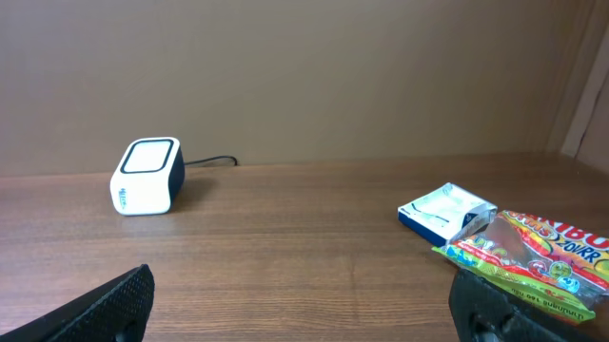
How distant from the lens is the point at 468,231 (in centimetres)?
37.7

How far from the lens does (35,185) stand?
0.602 meters

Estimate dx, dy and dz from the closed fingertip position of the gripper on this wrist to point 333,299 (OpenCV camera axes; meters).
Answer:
(0.034, 0.101, 0.226)

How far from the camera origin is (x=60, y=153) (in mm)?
630

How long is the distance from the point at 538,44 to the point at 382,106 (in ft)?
0.967

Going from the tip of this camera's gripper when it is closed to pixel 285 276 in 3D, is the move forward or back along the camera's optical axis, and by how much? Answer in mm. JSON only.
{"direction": "forward", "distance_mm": 257}

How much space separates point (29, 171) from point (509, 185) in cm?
93.9

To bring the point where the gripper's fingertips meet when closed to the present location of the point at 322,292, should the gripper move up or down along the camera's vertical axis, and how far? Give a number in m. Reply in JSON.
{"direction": "down", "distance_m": 0.097}

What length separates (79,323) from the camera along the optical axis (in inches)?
2.54

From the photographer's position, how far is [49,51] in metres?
0.546

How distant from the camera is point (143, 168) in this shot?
1.590 feet

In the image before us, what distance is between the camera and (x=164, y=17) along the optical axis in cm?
52.5

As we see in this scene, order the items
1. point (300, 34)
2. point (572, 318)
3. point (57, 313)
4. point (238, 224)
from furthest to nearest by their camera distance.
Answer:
1. point (300, 34)
2. point (238, 224)
3. point (572, 318)
4. point (57, 313)

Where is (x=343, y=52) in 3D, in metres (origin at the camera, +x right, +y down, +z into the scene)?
(0.076, -0.211, 0.554)

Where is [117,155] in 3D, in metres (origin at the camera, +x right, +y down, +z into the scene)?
(-0.381, -0.030, 0.634)

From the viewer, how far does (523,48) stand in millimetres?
555

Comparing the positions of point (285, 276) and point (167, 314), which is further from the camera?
point (285, 276)

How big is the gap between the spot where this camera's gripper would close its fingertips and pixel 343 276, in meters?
0.272

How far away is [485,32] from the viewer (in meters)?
0.543

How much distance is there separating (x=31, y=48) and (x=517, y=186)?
2.879ft

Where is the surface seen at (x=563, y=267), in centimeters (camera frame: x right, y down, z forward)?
(27.7, 10.3, 32.2)

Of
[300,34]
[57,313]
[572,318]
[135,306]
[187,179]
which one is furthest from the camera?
[187,179]

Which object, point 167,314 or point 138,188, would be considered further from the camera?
point 138,188

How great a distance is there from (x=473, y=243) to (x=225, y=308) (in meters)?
0.279

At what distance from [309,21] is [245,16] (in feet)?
0.365

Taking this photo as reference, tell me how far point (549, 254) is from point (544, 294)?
0.079 meters

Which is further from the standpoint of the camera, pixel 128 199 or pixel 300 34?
pixel 300 34
